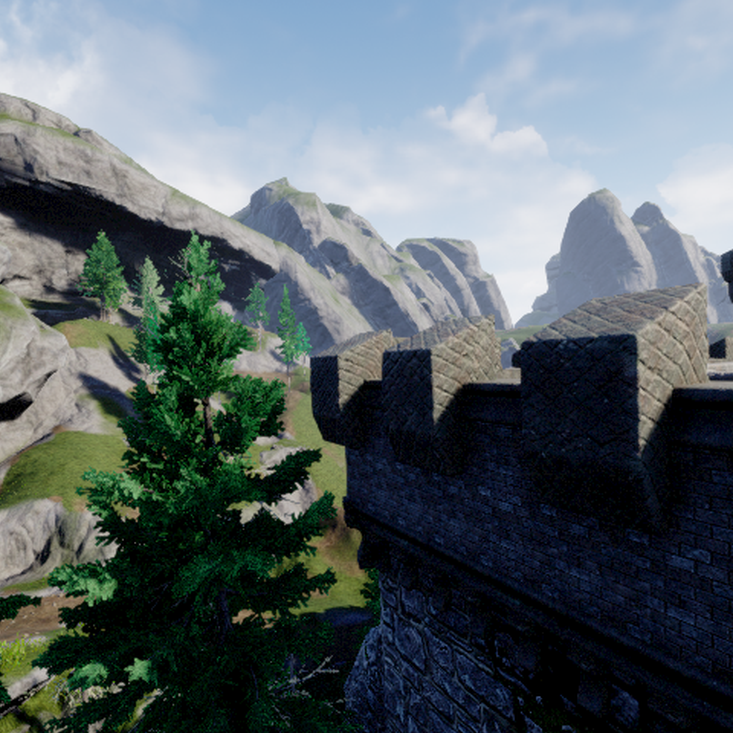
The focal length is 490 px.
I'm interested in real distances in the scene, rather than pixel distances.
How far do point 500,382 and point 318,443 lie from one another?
6249cm

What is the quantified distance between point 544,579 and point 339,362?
5219 millimetres

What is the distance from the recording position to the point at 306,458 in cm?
1070

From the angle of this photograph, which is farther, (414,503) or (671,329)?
(414,503)

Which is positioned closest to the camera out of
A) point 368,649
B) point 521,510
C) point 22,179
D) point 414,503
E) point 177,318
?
point 521,510

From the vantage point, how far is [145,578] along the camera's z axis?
28.6 feet

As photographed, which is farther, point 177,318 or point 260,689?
point 177,318

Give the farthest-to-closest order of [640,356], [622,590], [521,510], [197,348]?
1. [197,348]
2. [521,510]
3. [622,590]
4. [640,356]

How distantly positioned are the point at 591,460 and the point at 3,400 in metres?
52.9

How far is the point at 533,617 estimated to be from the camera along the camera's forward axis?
5.81m

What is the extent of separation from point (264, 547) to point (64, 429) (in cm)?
5036

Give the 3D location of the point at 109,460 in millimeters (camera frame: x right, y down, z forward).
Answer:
(-24218, 9079, 49011)

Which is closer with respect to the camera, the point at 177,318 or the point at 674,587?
the point at 674,587

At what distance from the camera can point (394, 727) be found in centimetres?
982

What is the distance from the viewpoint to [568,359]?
4571 mm

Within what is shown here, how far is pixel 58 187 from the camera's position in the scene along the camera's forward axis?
70381 mm

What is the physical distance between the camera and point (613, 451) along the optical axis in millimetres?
4157

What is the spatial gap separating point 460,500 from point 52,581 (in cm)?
663

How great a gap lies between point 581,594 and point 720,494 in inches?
79.6

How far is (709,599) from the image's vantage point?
3915 mm

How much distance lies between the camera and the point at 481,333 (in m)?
7.04

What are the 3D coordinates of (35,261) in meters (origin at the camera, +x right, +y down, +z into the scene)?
(-45.57, -14.38, 73.67)

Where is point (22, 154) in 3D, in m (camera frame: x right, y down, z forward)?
(-43.17, -26.64, 67.64)
